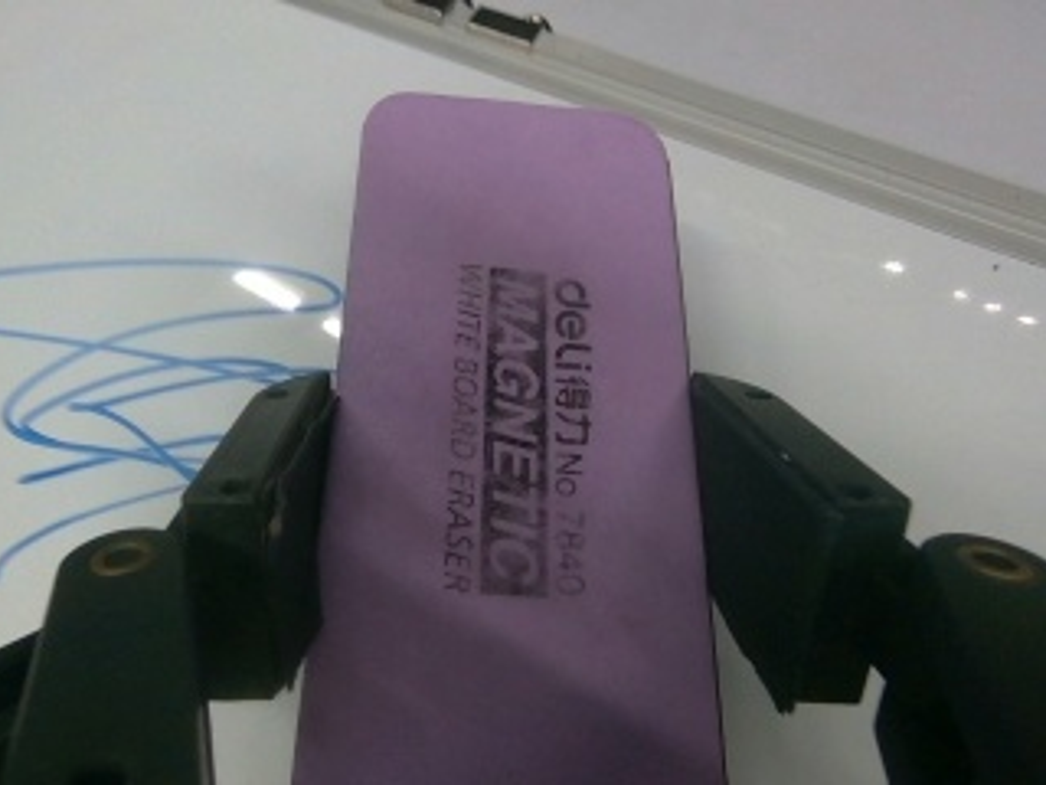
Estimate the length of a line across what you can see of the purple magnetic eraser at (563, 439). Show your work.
Actual size: about 4.7 cm
Endpoints: (335, 439), (691, 439)
Size in the image = 691 - 335 = 356 px
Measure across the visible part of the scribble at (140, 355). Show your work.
Actual size: about 7.3 cm
Endpoints: (2, 409), (331, 281)
Size in the image = sqrt((331 - 2)^2 + (409 - 281)^2) = 353 px
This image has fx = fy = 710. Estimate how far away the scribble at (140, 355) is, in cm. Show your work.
Depth = focal length * actual size / size in the image = 710 * 7.3 / 353 = 14.7 cm
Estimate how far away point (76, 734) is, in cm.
4.7
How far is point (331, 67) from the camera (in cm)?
18.0
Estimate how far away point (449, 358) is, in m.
0.096
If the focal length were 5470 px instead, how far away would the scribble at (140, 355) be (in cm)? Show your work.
Depth = focal length * actual size / size in the image = 5470 * 7.3 / 353 = 113.1 cm
